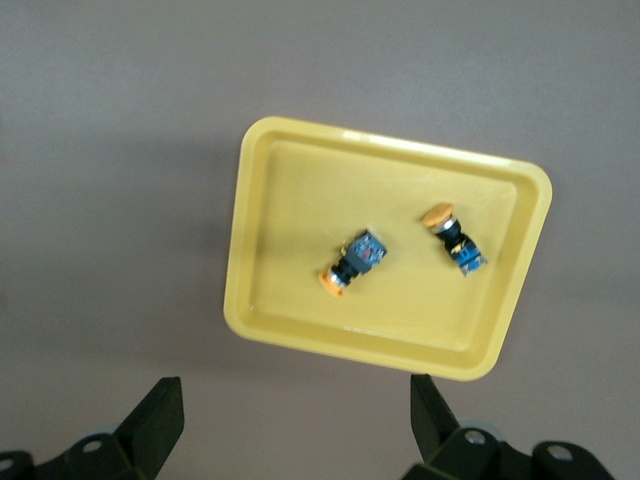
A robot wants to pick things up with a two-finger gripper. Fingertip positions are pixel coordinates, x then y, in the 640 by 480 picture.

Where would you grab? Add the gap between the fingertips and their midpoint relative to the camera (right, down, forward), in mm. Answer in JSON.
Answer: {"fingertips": [[334, 243], [369, 276]], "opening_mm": 57, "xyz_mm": [35, 21, 458]}

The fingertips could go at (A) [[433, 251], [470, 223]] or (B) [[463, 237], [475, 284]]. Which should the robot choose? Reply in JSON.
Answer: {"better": "A", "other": "finger_hits_object"}

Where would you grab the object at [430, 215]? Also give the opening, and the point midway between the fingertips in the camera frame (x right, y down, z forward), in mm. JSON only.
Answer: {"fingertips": [[433, 250], [470, 223]], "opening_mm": 50, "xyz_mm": [147, -5, 439]}

